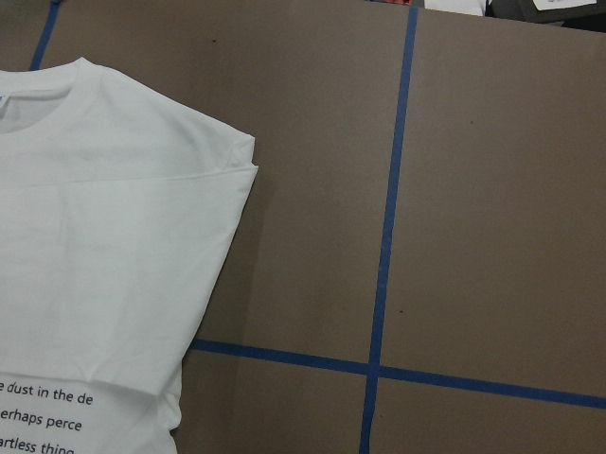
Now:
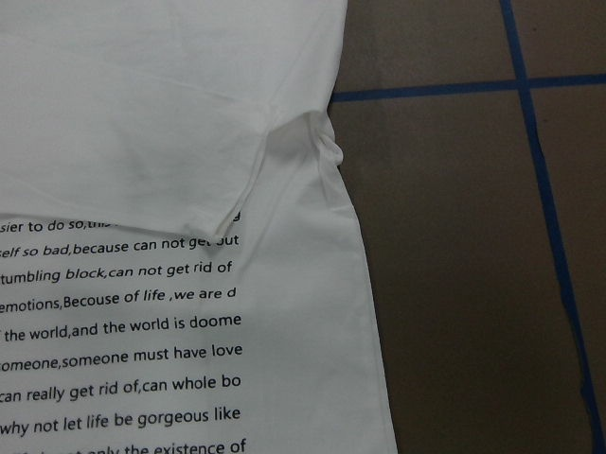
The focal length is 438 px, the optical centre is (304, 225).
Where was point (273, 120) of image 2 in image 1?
[122, 372]
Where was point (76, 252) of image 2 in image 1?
out of view
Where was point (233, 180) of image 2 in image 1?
[75, 417]
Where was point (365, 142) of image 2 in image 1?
[209, 401]
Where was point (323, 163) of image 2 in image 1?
[156, 429]
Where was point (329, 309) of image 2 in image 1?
out of view
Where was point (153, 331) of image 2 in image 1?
out of view
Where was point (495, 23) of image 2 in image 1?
[367, 296]
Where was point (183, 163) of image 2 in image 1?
[32, 389]
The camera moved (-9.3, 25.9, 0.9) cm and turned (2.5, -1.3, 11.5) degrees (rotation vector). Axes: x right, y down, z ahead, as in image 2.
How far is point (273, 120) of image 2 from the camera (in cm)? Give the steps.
In image 1: (122, 372)
Lens distortion: small
Corrected for the turn = (122, 372) rotated by (-2.5, 1.3, -11.5) degrees = (165, 425)
Parallax in y = 425 - 120 = 305 px
Pixels from centre = 425 - 225 = 200 px
Depth = (focal length * move down - pixels from centre * move ahead) / parallax = (438 * 25.9 - 200 * 0.9) / 305 = (11344.2 - 180) / 305 = 11164.2 / 305 = 36.6 cm
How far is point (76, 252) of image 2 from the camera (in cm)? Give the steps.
In image 1: out of view, so can't triangulate
Estimated depth ≈ 35.4 cm
